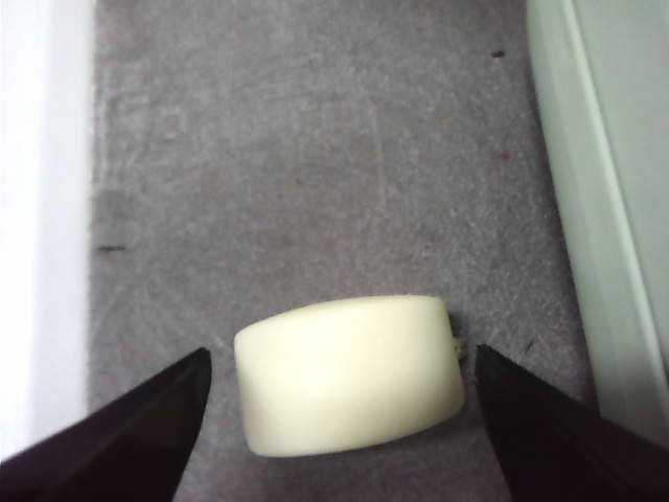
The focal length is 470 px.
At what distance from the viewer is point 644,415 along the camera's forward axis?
10.8cm

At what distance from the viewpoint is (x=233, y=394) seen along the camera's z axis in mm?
149

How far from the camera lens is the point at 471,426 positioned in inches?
5.88

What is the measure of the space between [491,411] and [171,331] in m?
0.100

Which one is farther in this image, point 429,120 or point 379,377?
point 429,120

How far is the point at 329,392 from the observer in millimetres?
115

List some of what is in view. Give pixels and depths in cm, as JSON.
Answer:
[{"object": "plain smooth bun", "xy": [350, 386], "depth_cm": 11.5}]

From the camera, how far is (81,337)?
152mm

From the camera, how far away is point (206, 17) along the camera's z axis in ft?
0.595

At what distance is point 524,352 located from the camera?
15.5 centimetres

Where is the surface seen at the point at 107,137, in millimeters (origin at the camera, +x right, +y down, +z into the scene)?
(-84, -40, 168)

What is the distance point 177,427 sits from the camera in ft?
0.334

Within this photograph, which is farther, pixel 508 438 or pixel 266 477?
pixel 266 477

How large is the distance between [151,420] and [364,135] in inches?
4.66

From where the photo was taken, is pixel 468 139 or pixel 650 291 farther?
pixel 468 139

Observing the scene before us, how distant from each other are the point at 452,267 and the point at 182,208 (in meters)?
0.095

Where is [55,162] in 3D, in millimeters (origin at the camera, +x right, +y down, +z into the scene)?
(-100, -30, 166)
